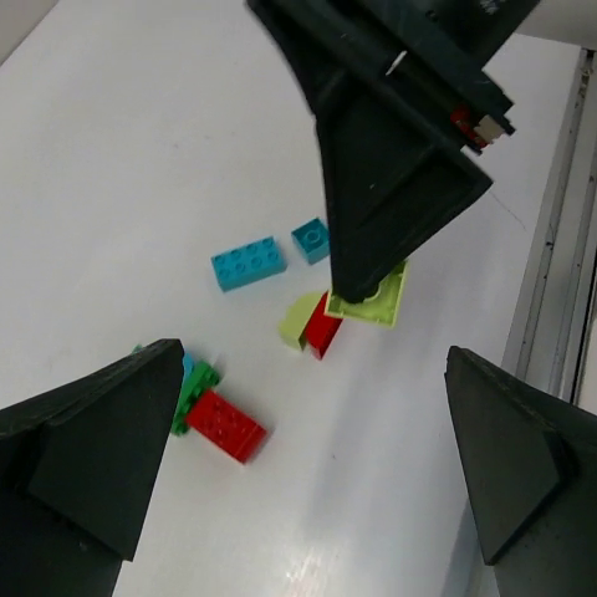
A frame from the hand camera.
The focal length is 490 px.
When the teal eight-stud brick at x=254, y=261 is moved over to the green lego at x=378, y=310, does it end up farther from the camera or closer to it?
A) closer
B) farther
A
is the teal eight-stud brick at x=254, y=261 more than 2 cm across
A) No
B) Yes
B
Seen from the wrist camera, is moving the green lego at x=378, y=310 toward the teal eight-stud brick at x=254, y=261 a move to the right or to the left?
A) right
B) left
B
Look at the lime yellow-green lego at x=299, y=314. Is the green lego at x=378, y=310 farther from the camera than that, or closer?
A) farther
B) closer
B
